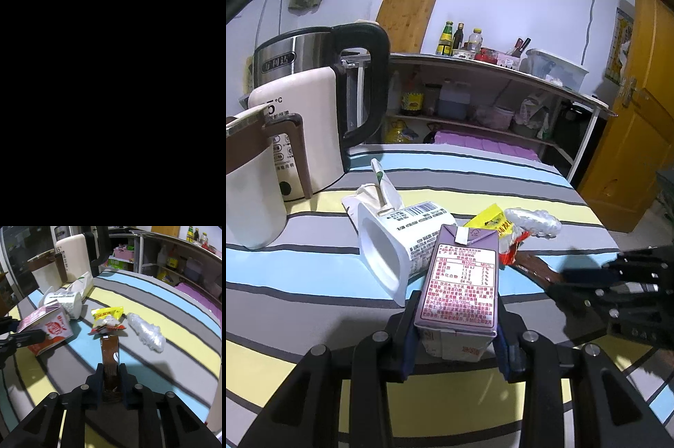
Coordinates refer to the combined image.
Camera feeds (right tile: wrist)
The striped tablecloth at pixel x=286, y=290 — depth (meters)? 0.134 meters
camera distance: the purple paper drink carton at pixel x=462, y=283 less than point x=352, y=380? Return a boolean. false
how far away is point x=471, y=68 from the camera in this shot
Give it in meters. 0.724 meters
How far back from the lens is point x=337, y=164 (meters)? 0.253 meters
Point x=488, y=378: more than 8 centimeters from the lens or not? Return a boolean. true
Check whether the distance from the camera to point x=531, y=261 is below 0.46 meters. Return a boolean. true
